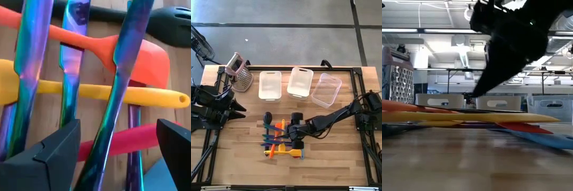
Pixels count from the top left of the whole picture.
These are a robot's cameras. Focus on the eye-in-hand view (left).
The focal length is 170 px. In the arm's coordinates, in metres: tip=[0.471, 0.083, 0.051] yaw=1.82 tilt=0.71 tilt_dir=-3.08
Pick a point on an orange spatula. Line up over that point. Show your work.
Orange spatula: at (144, 53)
Going straight down, the gripper lands at: (116, 128)
Gap right in the image ≈ 0.026 m
Gap up in the image ≈ 0.065 m
Image right, in the arm's axes = (cos(yaw), sin(yaw)) = (cos(1.82), sin(1.82)) = (-0.247, 0.969)
Image up, in the arm's axes = (-sin(yaw), cos(yaw)) = (-0.969, -0.247)
Move = gap right · image right + gap up · image up = 0.026 · (-0.247, 0.969) + 0.065 · (-0.969, -0.247) = (-0.069, 0.009) m
New position = tip + move = (0.471, 0.083) + (-0.069, 0.009) = (0.402, 0.092) m
Length of the move = √((-0.069)² + 0.009²) = 0.070 m
Lined up before the move (within 0.02 m)? 0.070 ≥ 0.02, so no
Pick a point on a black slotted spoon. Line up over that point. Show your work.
Black slotted spoon: at (181, 24)
Going straight down, the gripper lands at: (116, 128)
Gap right in the image ≈ 0.084 m
Gap up in the image ≈ 0.123 m
Image right, in the arm's axes = (cos(yaw), sin(yaw)) = (cos(1.82), sin(1.82)) = (-0.247, 0.969)
Image up, in the arm's axes = (-sin(yaw), cos(yaw)) = (-0.969, -0.247)
Move = gap right · image right + gap up · image up = 0.084 · (-0.247, 0.969) + 0.123 · (-0.969, -0.247) = (-0.140, 0.051) m
New position = tip + move = (0.471, 0.083) + (-0.140, 0.051) = (0.331, 0.134) m
Length of the move = √((-0.140)² + 0.051²) = 0.149 m
Lined up before the move (within 0.02 m)? 0.149 ≥ 0.02, so no
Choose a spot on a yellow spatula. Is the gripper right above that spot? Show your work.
Yellow spatula: at (92, 90)
Going straight down, the gripper lands at: (116, 128)
Gap right in the image ≈ -0.018 m
Gap up in the image ≈ 0.032 m
Image right, in the arm's axes = (cos(yaw), sin(yaw)) = (cos(1.82), sin(1.82)) = (-0.247, 0.969)
Image up, in the arm's axes = (-sin(yaw), cos(yaw)) = (-0.969, -0.247)
Move = gap right · image right + gap up · image up = -0.018 · (-0.247, 0.969) + 0.032 · (-0.969, -0.247) = (-0.027, -0.025) m
New position = tip + move = (0.471, 0.083) + (-0.027, -0.025) = (0.444, 0.058) m
Length of the move = √((-0.027)² + (-0.025)²) = 0.037 m
Lined up (within 0.02 m)? 0.037 ≥ 0.02, so no
